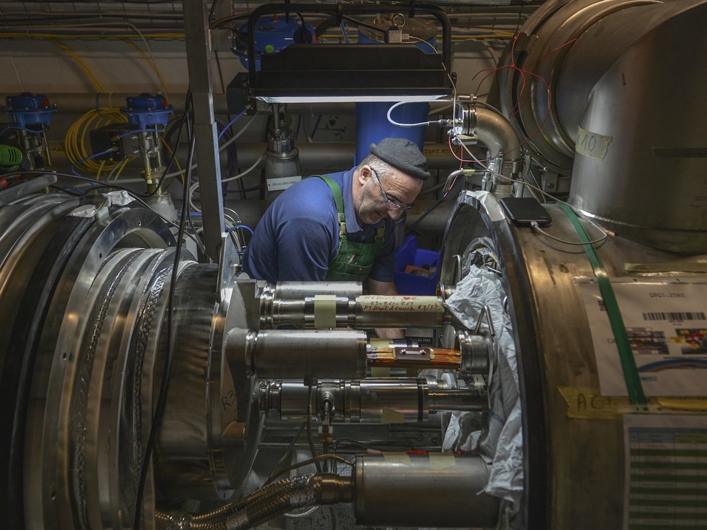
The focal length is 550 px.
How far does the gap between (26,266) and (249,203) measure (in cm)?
171

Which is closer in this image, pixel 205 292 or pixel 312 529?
pixel 205 292

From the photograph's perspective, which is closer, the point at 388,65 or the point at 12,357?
the point at 12,357

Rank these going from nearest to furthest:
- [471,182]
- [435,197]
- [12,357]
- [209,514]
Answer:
[12,357] → [209,514] → [471,182] → [435,197]

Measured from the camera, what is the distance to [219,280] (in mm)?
1021

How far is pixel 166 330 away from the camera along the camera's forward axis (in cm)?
100

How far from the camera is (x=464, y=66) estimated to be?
263 centimetres

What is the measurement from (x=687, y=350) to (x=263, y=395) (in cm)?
75

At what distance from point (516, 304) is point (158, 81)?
2.31 meters

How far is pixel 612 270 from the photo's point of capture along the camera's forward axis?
36.0 inches

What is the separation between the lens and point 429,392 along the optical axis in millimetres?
1050

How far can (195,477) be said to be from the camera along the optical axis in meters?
0.98

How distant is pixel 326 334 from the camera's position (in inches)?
40.0

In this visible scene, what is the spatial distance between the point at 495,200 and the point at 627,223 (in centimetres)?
25

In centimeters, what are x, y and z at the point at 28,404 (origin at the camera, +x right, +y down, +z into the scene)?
(-49, 21, 82)

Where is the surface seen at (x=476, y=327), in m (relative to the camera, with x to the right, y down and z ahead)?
(0.25, 0.13, 1.14)

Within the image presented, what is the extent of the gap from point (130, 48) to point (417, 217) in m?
1.58

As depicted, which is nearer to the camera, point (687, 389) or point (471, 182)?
point (687, 389)

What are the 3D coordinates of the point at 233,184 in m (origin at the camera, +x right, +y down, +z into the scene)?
(-0.61, -0.41, 2.80)

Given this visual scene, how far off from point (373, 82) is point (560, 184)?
89cm

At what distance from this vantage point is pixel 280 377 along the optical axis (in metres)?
1.03

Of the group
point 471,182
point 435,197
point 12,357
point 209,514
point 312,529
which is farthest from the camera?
point 435,197

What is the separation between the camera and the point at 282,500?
959mm
